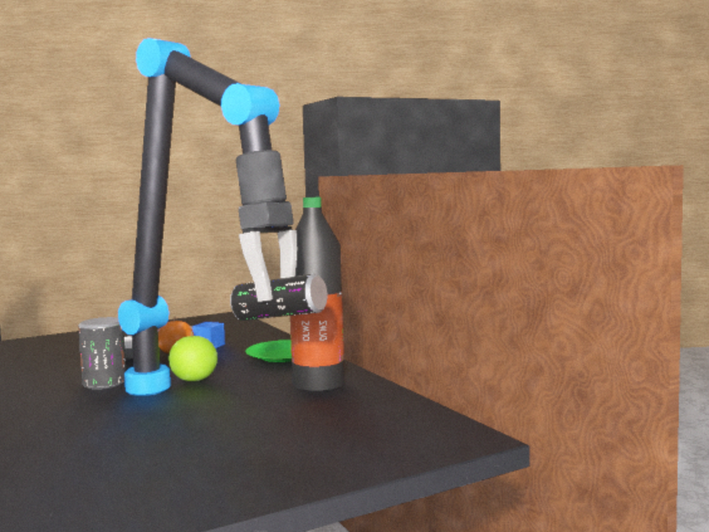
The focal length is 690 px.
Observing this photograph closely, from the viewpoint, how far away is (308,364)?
3.651 feet

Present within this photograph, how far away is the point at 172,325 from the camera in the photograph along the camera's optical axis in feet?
4.394

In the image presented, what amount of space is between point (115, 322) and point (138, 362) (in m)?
0.091

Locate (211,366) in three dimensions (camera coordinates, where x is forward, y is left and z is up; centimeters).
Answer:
(117.1, 24.5, -17.2)

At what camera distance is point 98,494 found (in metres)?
0.761

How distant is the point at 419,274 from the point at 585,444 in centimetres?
50.9

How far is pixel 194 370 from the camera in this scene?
115.0 centimetres

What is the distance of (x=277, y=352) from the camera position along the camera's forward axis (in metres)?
1.344

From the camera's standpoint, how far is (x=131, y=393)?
1.108 m

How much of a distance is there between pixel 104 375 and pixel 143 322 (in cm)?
13.4

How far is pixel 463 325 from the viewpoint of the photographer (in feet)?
4.546

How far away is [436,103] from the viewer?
2.899m

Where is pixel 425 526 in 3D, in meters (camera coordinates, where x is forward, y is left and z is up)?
(1.576, -0.160, -0.587)

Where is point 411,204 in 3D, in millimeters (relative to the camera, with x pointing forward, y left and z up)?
(1503, -125, 135)

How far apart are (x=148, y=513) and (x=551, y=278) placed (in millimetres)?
745

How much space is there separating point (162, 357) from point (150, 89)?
1.826ft

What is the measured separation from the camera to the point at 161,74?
1.008 m

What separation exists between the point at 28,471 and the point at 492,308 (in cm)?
83.0
